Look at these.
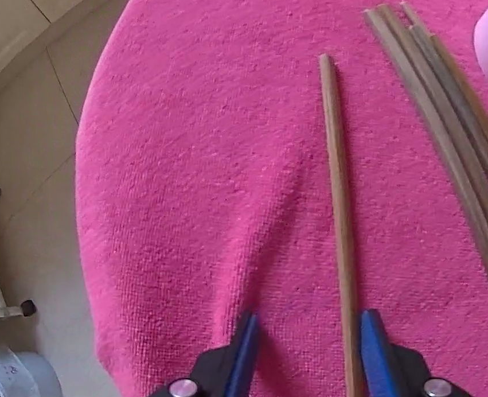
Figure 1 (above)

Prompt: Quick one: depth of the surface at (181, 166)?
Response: 5.1 inches

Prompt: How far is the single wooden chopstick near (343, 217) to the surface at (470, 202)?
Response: 2.0 inches

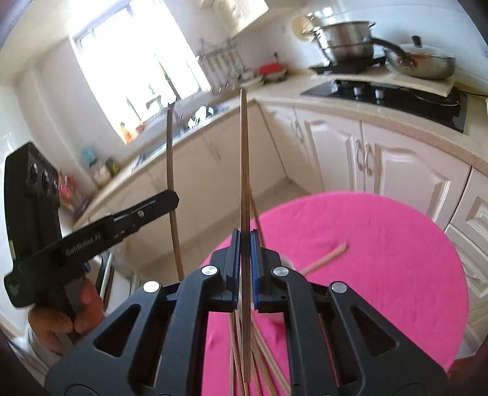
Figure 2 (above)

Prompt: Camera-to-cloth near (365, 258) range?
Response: 9.8 inches

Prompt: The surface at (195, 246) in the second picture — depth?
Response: 54.3 inches

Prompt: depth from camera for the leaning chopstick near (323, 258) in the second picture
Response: 11.5 inches

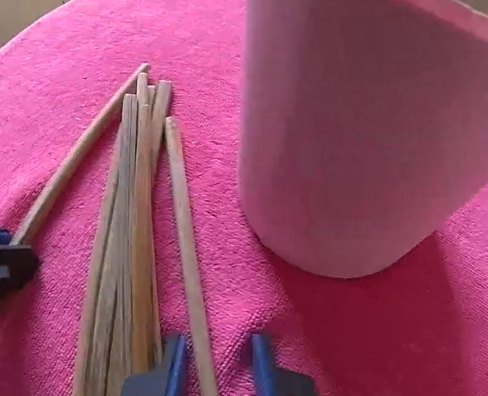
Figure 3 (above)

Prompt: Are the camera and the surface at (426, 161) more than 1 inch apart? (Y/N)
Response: Y

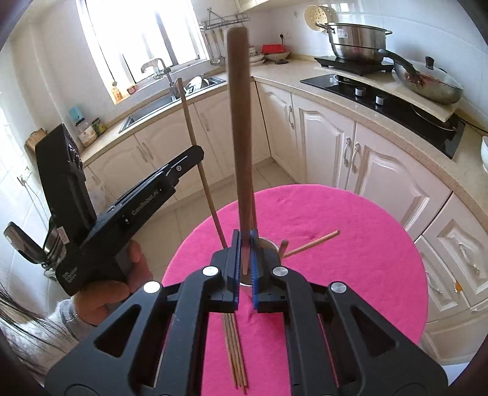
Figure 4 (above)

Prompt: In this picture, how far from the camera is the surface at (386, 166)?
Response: 18.1 inches

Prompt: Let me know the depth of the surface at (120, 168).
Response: 40.3 inches

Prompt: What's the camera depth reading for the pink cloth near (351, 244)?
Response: 12.1 inches

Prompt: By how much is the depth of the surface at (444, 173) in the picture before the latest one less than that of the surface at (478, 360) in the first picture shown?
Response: 1.1 inches

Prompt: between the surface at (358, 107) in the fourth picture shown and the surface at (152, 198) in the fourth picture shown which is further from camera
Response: the surface at (358, 107) in the fourth picture shown

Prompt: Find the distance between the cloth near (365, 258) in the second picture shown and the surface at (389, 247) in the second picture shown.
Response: 2.0 inches

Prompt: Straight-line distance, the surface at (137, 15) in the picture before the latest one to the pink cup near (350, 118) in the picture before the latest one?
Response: 7.1 inches

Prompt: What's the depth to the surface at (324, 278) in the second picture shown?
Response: 10.4 inches

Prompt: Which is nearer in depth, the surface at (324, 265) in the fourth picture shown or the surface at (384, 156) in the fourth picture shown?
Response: the surface at (324, 265) in the fourth picture shown

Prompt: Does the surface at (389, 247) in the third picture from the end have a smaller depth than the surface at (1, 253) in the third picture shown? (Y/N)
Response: N

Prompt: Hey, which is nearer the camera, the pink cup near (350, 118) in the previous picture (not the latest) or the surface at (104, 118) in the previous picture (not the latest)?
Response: the pink cup near (350, 118) in the previous picture (not the latest)

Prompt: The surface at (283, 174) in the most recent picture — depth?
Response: 56.0 inches

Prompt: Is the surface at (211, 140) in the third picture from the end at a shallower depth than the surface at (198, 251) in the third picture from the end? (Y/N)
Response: Y

